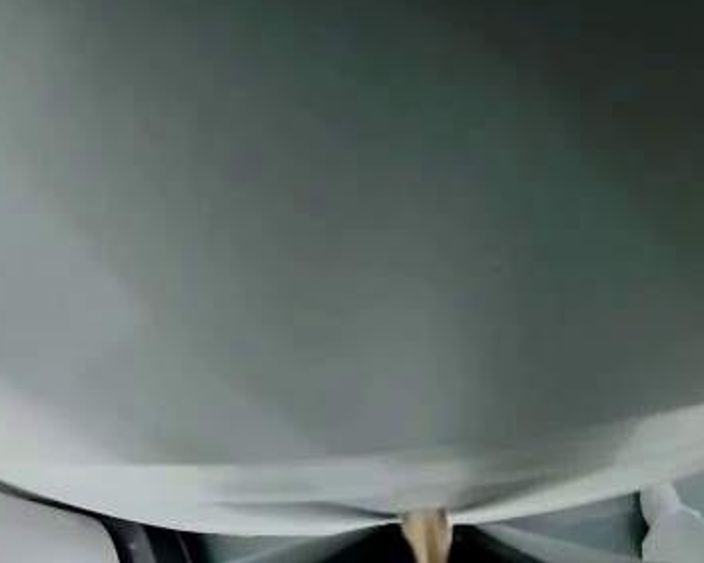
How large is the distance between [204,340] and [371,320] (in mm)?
35

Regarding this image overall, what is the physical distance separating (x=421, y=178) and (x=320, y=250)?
20mm

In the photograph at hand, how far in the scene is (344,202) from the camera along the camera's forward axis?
5.0cm

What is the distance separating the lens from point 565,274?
0.046 metres

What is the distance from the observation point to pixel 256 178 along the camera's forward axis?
5.1cm

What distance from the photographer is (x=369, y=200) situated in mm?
49

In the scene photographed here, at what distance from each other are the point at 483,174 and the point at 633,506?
83.4 cm

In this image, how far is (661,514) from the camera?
27.3 cm

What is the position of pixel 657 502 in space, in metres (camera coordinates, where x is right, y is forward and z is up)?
(0.632, 0.303, -0.421)

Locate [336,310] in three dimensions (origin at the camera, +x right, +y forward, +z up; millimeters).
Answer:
(-3, 55, -5)

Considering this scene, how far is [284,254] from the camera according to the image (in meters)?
0.053

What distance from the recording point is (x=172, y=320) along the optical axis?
0.201 ft

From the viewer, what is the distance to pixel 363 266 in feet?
0.169

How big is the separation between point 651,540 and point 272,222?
2.633ft

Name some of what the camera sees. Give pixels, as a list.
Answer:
- small brass-coloured knob (421,544)
